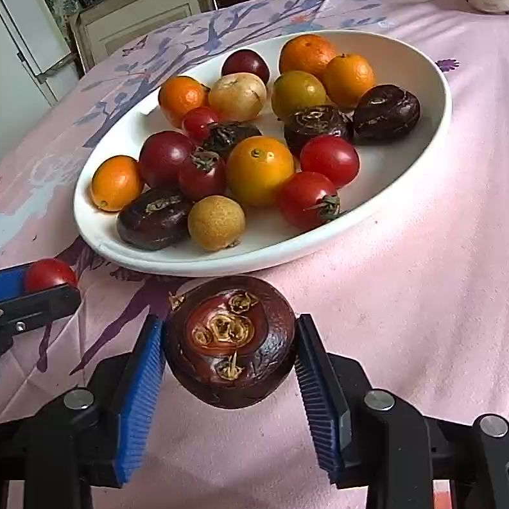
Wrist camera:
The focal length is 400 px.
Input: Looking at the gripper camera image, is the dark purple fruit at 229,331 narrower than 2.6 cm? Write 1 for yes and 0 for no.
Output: 0
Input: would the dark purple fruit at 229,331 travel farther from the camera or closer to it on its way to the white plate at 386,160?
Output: Farther
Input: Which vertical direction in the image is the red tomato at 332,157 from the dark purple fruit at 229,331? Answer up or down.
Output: Up
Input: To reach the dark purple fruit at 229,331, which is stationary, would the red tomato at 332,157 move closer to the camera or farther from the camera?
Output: Closer
